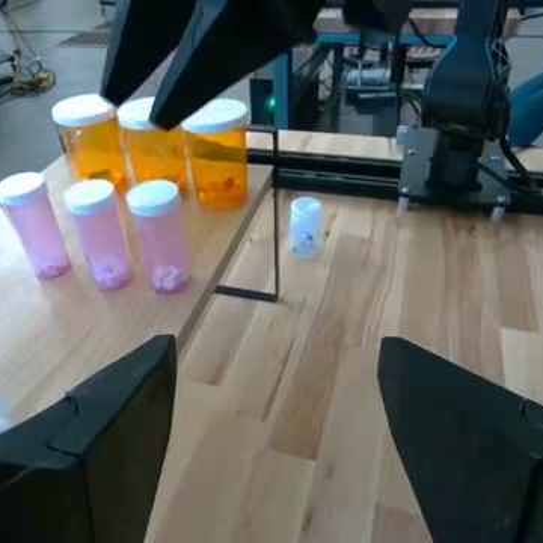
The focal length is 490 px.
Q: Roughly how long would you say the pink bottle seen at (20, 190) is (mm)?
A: Somewhere around 63 mm.
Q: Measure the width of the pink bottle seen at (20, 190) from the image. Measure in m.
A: Somewhere near 0.023 m.
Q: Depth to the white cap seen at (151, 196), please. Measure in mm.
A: Around 253 mm.
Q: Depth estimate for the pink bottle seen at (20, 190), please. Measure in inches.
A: Roughly 10.6 in.
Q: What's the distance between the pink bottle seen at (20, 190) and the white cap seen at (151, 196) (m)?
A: Roughly 0.079 m in a straight line.
